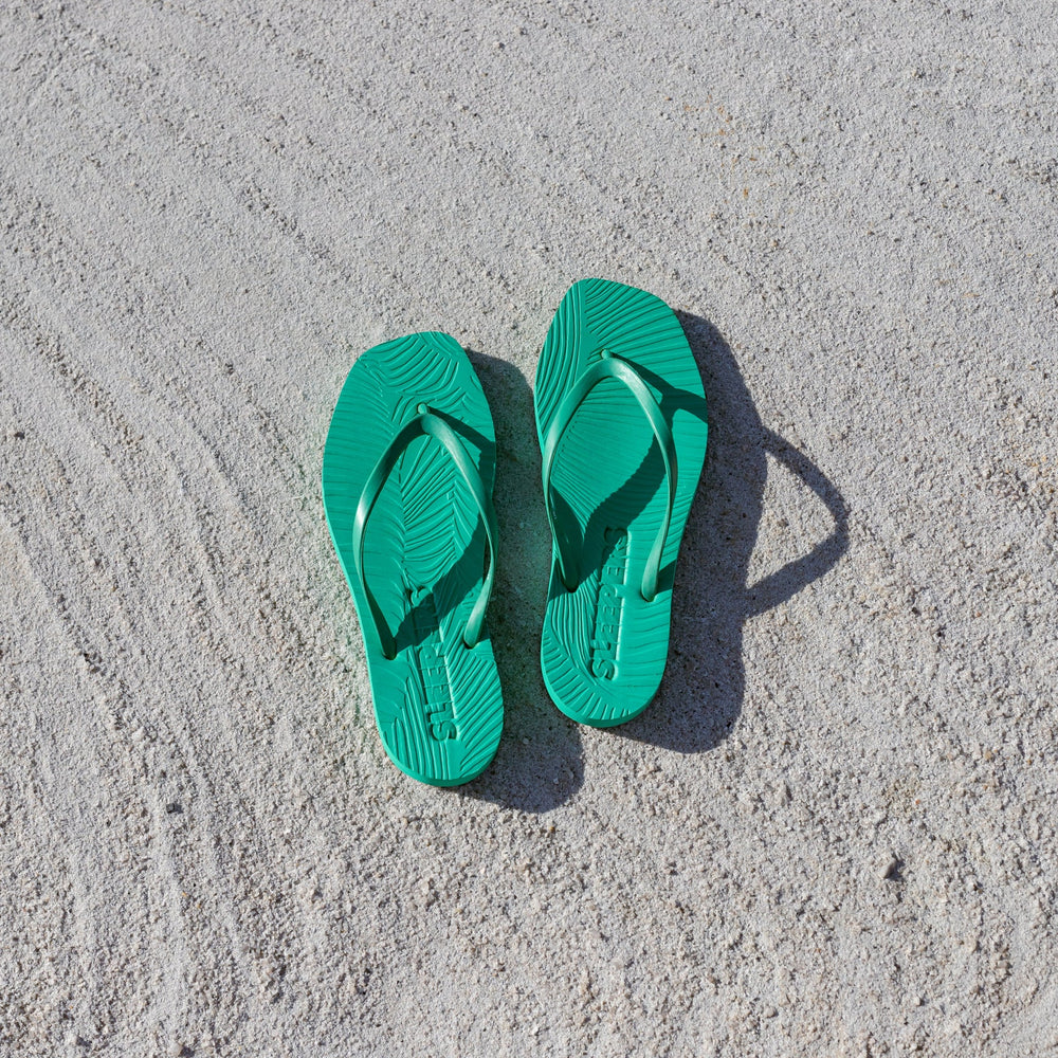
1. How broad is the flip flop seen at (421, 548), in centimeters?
About 9.1 centimeters.
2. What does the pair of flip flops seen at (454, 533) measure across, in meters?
About 0.220 meters.
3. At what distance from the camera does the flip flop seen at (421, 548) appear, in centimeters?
About 84.6 centimeters.
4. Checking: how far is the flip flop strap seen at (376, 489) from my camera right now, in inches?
About 31.3 inches.
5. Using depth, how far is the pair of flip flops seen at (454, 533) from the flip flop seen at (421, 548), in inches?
About 0.8 inches.
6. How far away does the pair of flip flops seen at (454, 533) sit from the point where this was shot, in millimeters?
About 849 millimeters.
